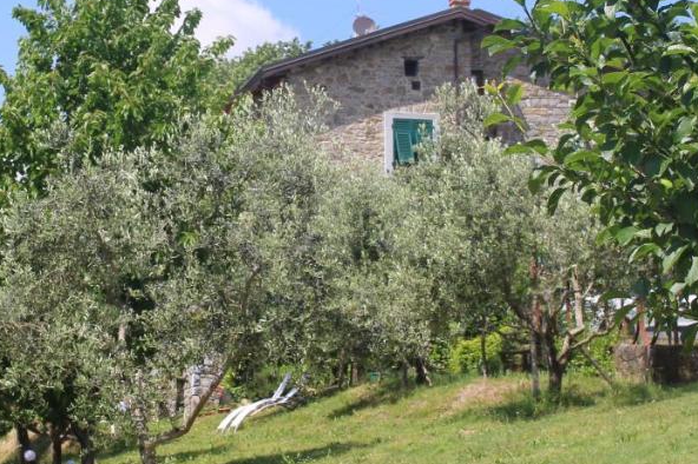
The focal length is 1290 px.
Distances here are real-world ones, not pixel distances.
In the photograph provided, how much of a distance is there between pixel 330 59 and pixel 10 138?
49.4ft

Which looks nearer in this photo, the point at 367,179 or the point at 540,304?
the point at 540,304

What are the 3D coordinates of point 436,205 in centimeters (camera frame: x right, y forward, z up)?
(181, 2733, 56)

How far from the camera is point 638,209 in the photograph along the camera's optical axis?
4780 millimetres

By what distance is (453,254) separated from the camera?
86.1 feet

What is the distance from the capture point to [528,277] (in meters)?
26.6

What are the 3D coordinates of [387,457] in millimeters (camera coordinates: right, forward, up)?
(655, 23534, -4001)

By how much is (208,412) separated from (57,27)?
13.8 meters

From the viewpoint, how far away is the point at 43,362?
61.0 ft

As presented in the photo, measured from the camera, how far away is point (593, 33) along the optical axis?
488 cm

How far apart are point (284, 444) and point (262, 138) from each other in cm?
943

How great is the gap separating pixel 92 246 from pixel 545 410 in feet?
37.1

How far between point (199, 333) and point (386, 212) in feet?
41.8

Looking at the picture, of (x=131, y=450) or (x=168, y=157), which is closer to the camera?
(x=168, y=157)

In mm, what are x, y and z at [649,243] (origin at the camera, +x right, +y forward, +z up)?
(1067, 4780, -35)

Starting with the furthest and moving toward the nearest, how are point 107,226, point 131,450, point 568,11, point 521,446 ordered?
point 131,450 > point 521,446 > point 107,226 > point 568,11

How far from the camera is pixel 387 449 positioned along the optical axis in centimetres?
2467

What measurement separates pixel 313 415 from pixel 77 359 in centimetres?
1523

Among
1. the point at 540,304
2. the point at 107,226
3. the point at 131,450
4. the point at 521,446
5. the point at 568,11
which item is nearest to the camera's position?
the point at 568,11

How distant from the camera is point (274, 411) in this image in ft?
116

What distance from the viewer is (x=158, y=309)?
18.4 metres

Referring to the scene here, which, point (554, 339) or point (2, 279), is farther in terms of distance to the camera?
point (554, 339)

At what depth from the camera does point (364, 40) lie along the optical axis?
127ft
